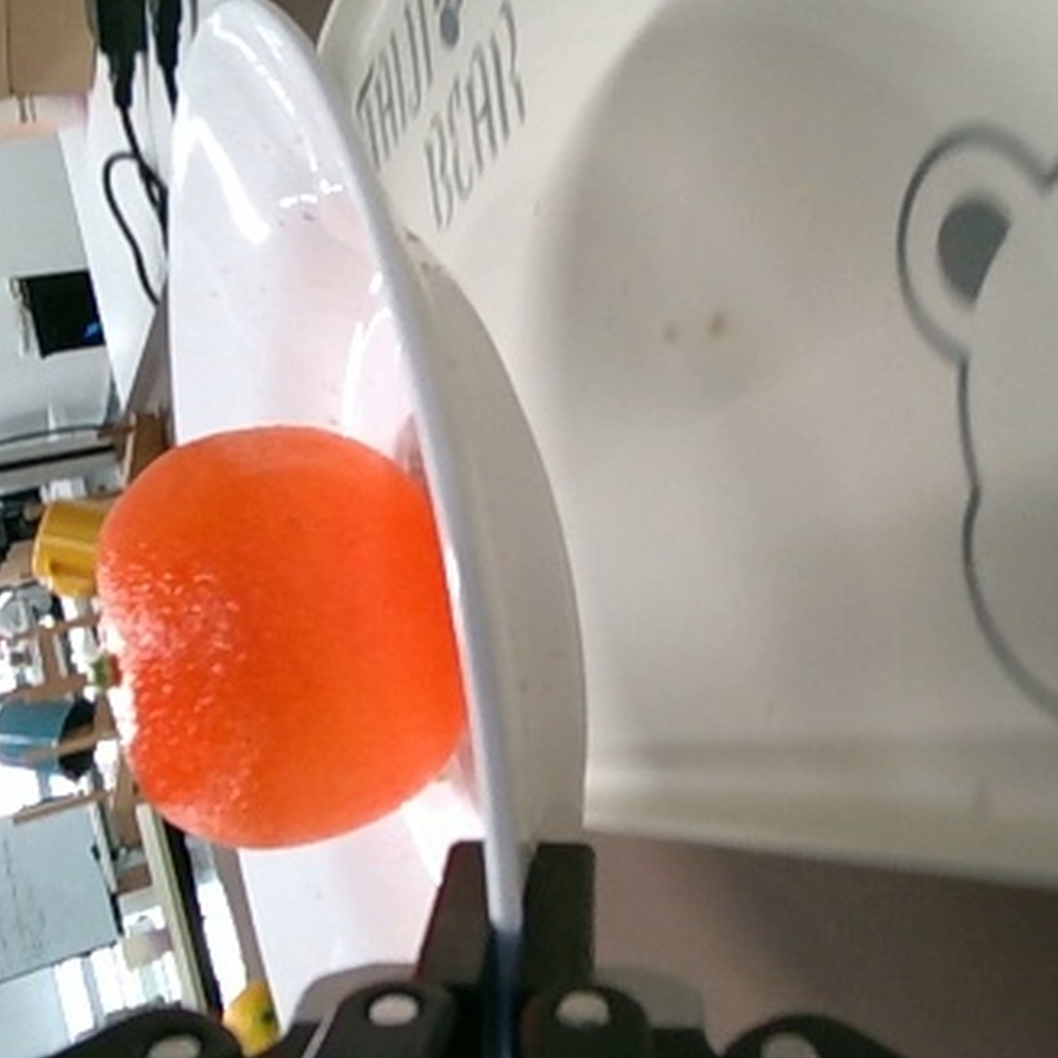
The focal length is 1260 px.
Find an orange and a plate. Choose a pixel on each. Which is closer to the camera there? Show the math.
Orange: at (273, 603), depth ≈ 18.7 cm
Plate: at (318, 315), depth ≈ 23.4 cm
Compare the depths: 18.7 < 23.4
Answer: orange
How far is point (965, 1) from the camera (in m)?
0.185
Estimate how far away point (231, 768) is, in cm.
18.7
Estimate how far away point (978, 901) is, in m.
0.224
